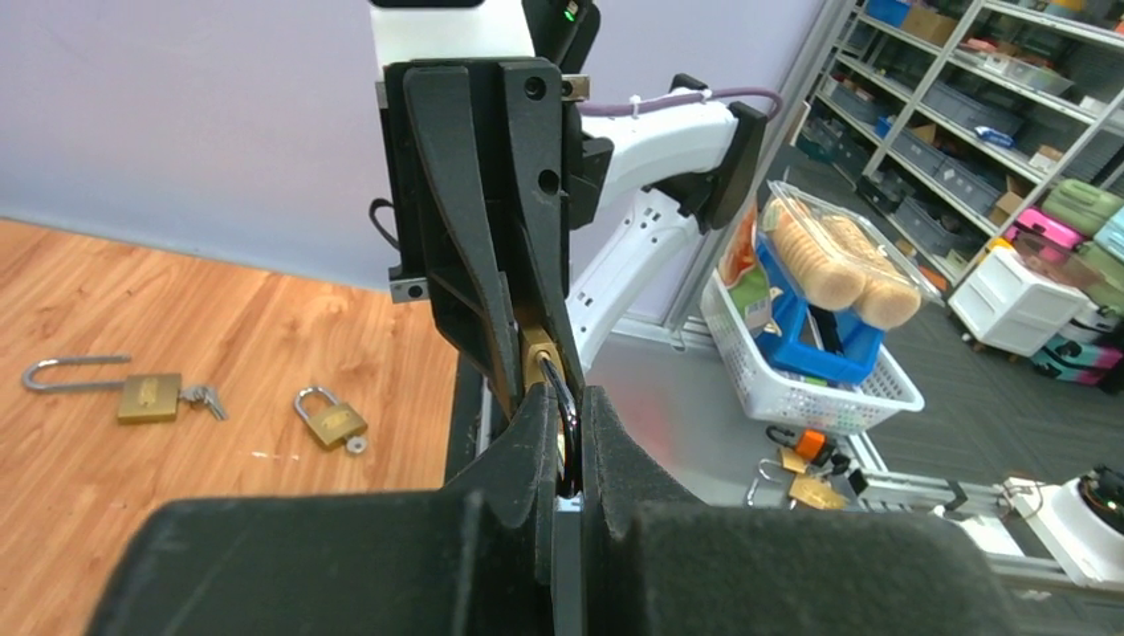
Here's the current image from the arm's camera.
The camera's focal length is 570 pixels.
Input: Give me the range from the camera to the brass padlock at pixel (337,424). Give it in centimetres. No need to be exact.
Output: The camera is 59 centimetres from the brass padlock at pixel (337,424).
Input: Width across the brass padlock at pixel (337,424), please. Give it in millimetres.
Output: I'd say 46 millimetres.
